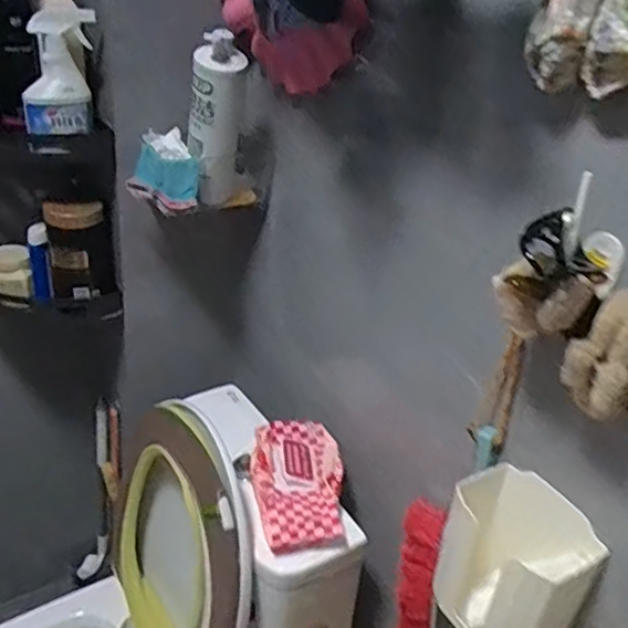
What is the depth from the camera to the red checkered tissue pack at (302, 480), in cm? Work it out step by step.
Edges: (296, 420), (296, 552)
Real span across the line of sight ≈ 18.1 cm
Span in the image = 552 - 420 = 132 px
Focal length ≈ 660 px
Depth = focal length * real span / span in the image = 660 * 18.1 / 132 = 90.5 cm
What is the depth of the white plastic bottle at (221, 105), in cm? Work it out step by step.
Edges: (221, 27), (211, 206)
Real span across the line of sight ≈ 27.1 cm
Span in the image = sqrt((221 - 211)^2 + (206 - 27)^2) = 179 px
Depth = focal length * real span / span in the image = 660 * 27.1 / 179 = 99.9 cm
